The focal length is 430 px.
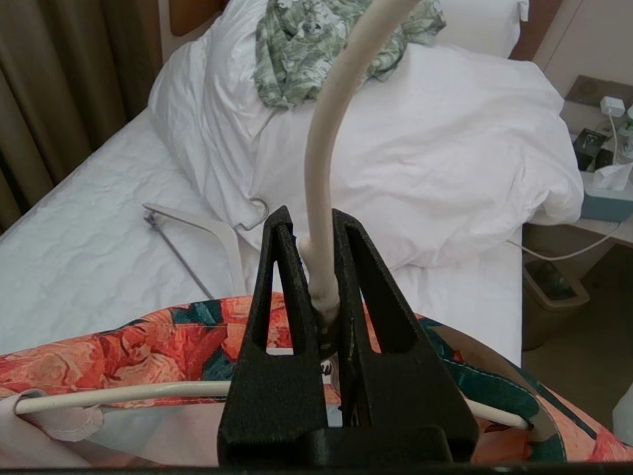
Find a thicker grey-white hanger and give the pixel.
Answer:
(202, 231)

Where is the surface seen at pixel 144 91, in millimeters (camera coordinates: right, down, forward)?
(-785, -669, 1880)

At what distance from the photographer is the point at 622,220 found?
1337 millimetres

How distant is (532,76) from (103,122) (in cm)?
158.9

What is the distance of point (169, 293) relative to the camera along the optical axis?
91.5 cm

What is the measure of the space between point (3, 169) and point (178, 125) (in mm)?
852

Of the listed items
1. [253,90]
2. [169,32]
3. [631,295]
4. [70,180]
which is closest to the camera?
[253,90]

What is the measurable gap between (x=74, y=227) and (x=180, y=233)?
0.851ft

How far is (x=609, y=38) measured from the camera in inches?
53.64

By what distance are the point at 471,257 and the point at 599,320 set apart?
37.37 inches

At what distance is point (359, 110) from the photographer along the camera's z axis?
897 millimetres

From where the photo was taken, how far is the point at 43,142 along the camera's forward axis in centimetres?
151.4

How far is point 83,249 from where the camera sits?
0.95 m

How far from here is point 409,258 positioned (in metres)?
0.98

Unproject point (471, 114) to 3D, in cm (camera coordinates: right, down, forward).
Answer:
(33.6, -26.9, 95.1)

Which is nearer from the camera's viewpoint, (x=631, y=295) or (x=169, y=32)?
(x=169, y=32)

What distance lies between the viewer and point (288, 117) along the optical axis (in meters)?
0.90

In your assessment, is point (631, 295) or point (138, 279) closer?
point (138, 279)
